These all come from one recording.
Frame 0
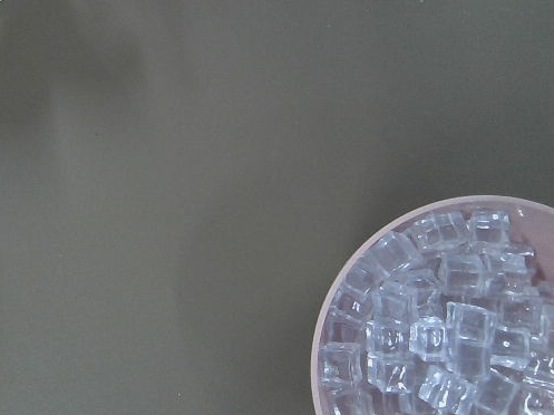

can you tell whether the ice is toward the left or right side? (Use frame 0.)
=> right
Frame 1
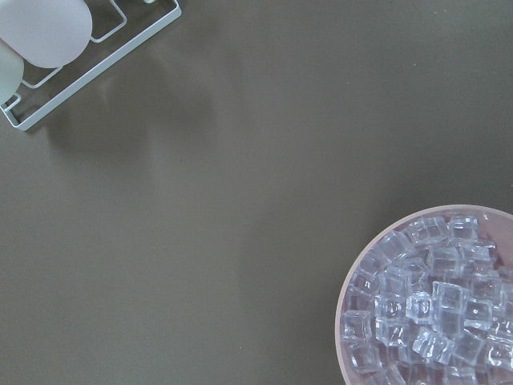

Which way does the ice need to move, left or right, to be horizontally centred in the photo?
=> left
